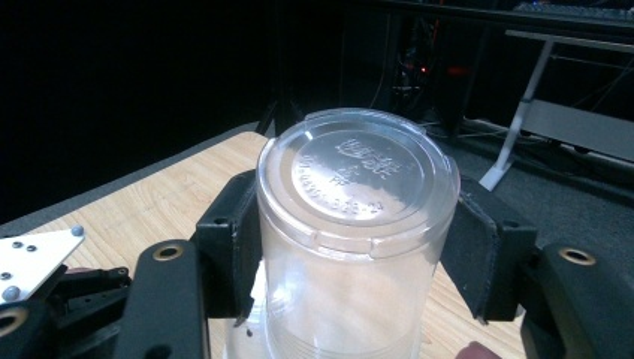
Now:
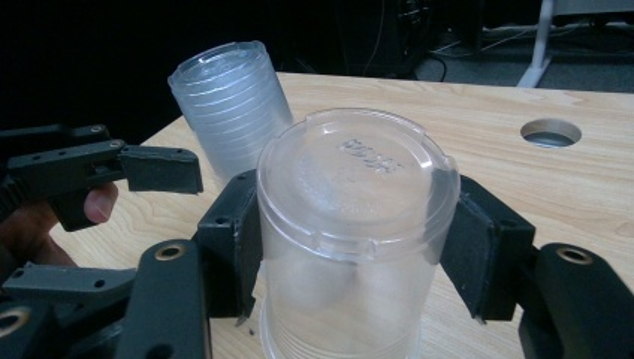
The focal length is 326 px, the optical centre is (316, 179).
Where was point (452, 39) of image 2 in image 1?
[434, 118]
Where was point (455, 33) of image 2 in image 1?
[437, 114]
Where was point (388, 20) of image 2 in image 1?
[382, 91]
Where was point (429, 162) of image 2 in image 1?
moved
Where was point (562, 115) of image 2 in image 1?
hidden
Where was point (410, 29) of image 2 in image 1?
[400, 101]
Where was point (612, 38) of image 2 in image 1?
[562, 159]
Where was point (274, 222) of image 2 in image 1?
moved
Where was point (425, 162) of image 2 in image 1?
moved
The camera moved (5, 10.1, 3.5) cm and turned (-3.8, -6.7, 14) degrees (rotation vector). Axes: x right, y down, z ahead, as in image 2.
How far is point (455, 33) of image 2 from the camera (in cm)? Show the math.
Match in image 1: (437, 114)
Lens distortion: small
With the camera's turn undone = (437, 114) rotated by (3.8, 6.7, -14) degrees = (461, 53)
Disparity in y = 53 - 33 = 20 px
Pixels from centre = 53 - 179 = -126 px
Depth = (focal length · move down - pixels from centre · move ahead) / disparity = (326 · 10.1 - (-126) · 3.5) / 20 = (3292.6 - (-441)) / 20 = 3733.6 / 20 = 186.7 cm
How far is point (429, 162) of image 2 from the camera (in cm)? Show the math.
Match in image 1: it moved, so can't triangulate
Depth ≈ 8.5 cm
